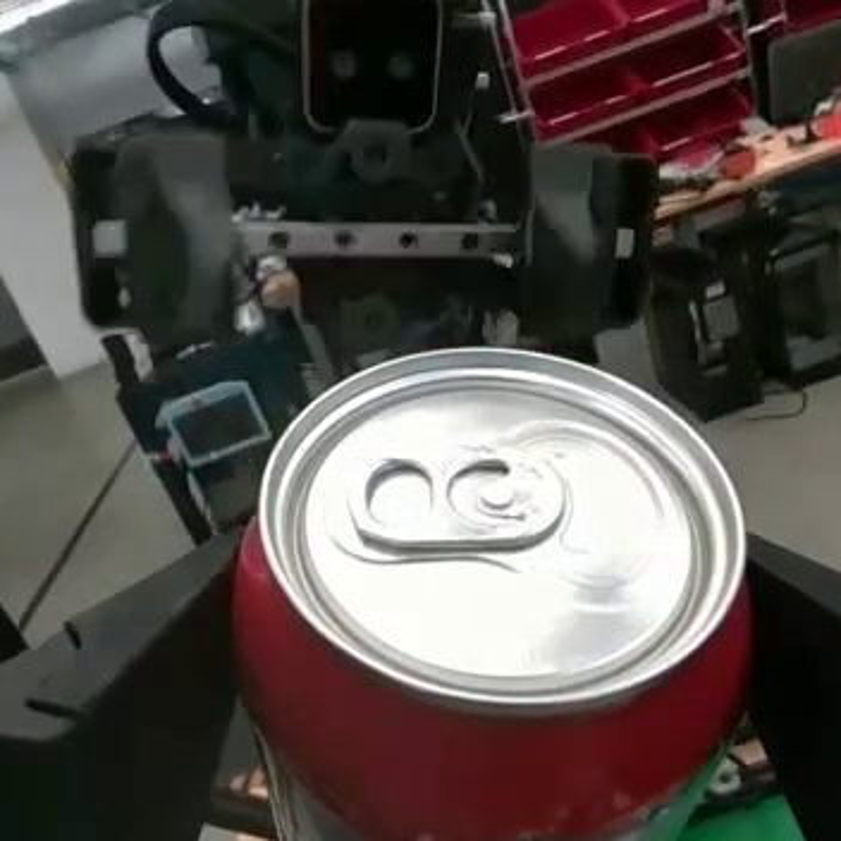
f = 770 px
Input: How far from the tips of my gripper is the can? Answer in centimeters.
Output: 3.1 centimetres
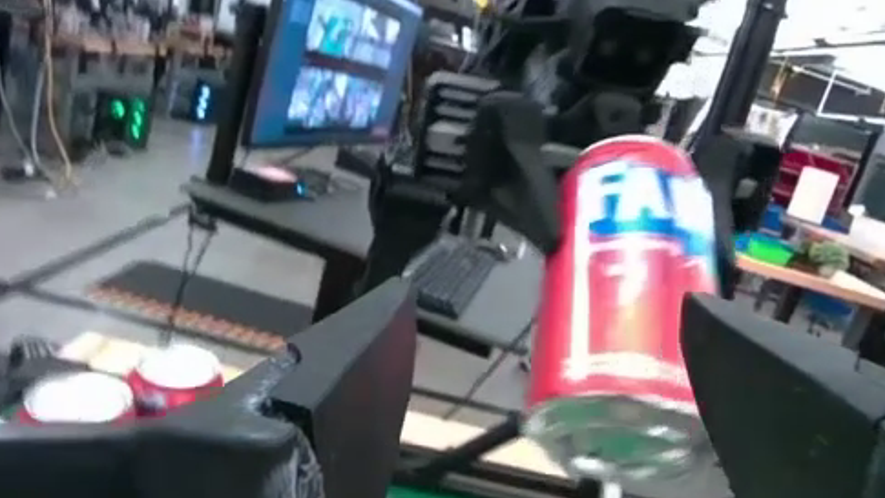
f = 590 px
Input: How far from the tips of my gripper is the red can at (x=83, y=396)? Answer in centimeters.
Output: 37.4 centimetres
